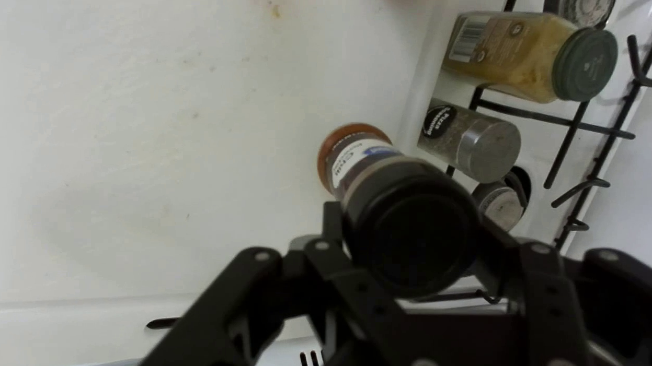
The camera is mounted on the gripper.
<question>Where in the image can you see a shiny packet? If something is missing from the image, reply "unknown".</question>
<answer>unknown</answer>
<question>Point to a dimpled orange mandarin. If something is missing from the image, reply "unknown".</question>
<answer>unknown</answer>
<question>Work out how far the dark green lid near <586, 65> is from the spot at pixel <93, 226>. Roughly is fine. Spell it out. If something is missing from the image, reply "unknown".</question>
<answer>thirty-one centimetres</answer>
